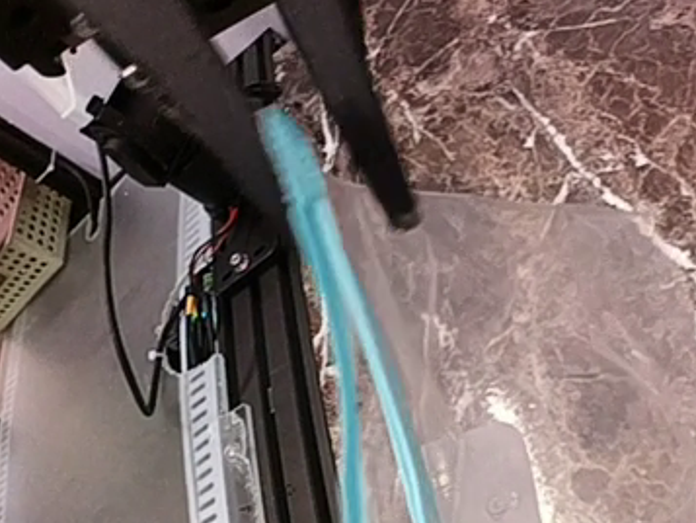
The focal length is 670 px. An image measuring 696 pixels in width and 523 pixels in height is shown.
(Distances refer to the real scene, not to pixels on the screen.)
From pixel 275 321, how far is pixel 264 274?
0.045m

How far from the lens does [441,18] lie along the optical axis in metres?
0.475

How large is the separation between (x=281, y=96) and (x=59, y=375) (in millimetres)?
363

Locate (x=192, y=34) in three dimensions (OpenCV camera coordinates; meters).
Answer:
(-0.023, -0.033, 0.092)

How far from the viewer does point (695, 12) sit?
1.047 ft

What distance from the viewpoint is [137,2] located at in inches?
3.56

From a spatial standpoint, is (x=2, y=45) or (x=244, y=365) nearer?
(x=2, y=45)

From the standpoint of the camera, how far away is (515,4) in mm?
424

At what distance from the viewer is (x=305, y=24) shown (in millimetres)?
92

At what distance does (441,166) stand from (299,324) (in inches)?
5.22

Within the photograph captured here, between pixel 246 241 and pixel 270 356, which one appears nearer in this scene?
pixel 270 356

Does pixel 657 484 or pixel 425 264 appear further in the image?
pixel 425 264

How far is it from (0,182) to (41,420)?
0.924 feet

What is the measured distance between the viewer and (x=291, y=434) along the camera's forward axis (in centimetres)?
38.5

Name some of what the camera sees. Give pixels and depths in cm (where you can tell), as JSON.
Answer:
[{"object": "zipper", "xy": [351, 383]}, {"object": "bag", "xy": [609, 422], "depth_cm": 26.7}]

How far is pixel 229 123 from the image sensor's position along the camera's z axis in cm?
9.4

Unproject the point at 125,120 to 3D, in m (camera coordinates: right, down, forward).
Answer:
(-0.149, -0.093, 0.422)

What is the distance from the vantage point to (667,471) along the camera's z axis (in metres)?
0.238
